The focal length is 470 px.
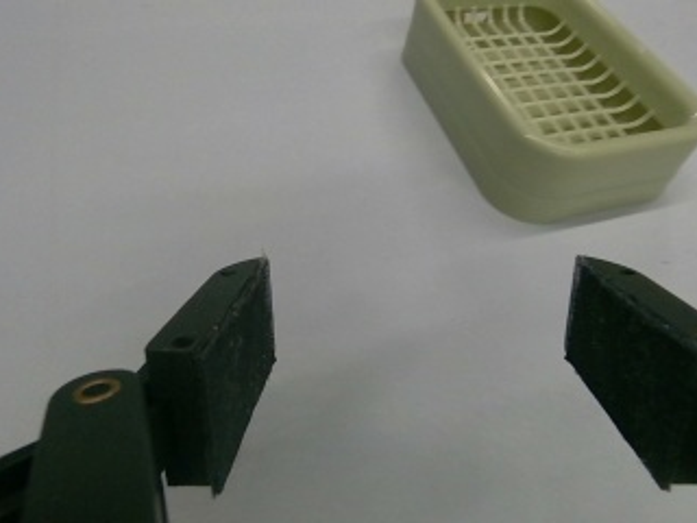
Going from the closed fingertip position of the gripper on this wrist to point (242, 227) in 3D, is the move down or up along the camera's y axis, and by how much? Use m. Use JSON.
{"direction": "up", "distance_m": 0.019}

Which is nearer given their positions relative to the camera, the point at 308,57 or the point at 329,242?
the point at 329,242

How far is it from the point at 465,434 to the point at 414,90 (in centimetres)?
15.4

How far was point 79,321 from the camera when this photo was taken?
145 millimetres

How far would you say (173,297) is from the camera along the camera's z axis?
0.151 meters

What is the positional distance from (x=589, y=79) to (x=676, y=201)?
0.066m

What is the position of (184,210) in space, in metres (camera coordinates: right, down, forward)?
(-0.058, -0.018, 0.171)

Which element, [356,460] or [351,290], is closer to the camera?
[356,460]

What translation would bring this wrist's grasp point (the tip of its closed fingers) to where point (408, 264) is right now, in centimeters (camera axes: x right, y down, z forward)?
(0.5, -0.6, 5.0)

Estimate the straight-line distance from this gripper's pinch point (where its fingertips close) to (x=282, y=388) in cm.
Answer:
5.0

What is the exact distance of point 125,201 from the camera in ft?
0.563

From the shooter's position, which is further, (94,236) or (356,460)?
(94,236)

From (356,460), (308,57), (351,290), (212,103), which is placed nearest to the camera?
(356,460)

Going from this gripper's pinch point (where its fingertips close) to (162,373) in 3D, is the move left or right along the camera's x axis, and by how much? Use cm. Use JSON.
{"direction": "left", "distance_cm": 4.2}

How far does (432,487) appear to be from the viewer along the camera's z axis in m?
0.123

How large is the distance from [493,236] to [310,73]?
11.6 centimetres

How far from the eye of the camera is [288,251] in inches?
6.42

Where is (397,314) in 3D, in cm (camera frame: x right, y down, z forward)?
(1.6, 1.7, 15.1)

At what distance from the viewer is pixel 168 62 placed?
21.8 cm

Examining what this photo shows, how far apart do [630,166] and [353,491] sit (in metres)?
0.143

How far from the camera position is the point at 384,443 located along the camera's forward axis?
0.422 ft

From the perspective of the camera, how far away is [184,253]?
0.525 feet

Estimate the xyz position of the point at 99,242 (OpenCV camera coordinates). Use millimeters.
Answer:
(-83, -6, 161)

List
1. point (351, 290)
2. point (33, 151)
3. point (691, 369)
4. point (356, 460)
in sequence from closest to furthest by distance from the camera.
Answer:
1. point (691, 369)
2. point (356, 460)
3. point (351, 290)
4. point (33, 151)

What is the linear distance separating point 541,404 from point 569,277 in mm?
50

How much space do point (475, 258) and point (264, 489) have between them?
0.099 meters

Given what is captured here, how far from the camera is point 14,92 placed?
201 millimetres
